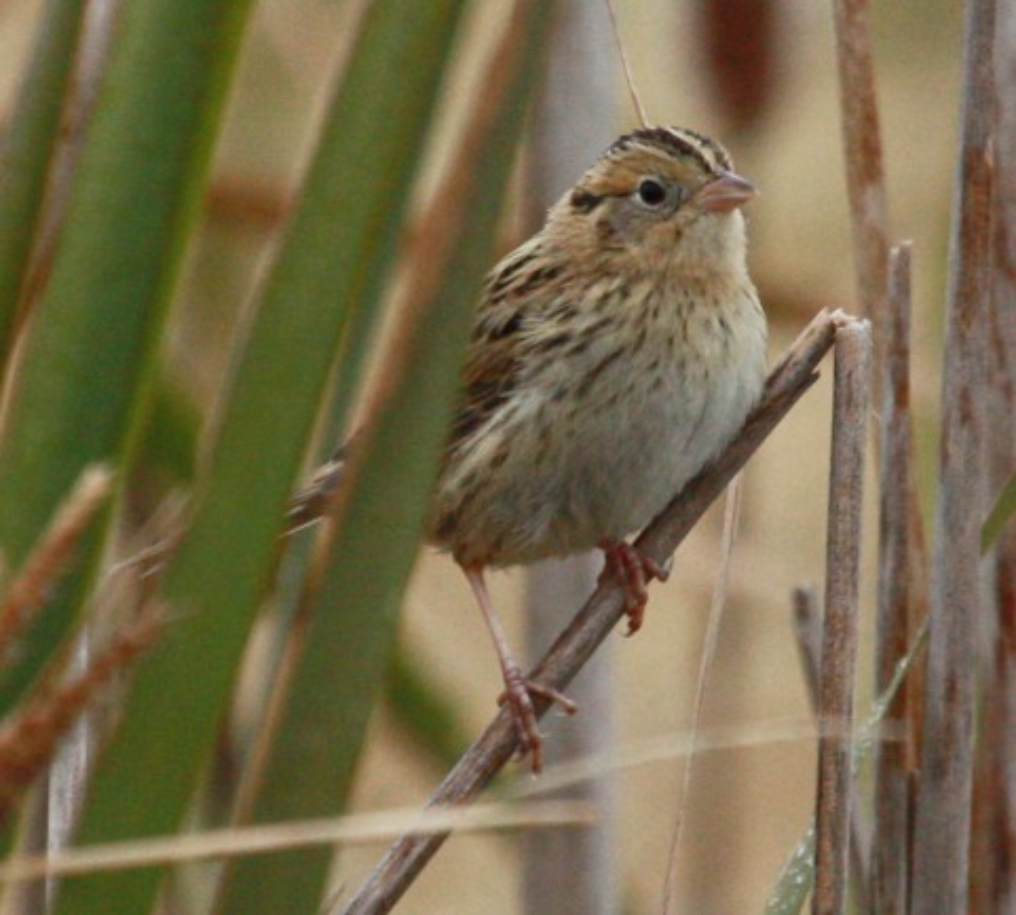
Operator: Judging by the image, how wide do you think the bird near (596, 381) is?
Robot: Roughly 4.2 centimetres.
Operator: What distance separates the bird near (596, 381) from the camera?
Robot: Roughly 43.0 centimetres.
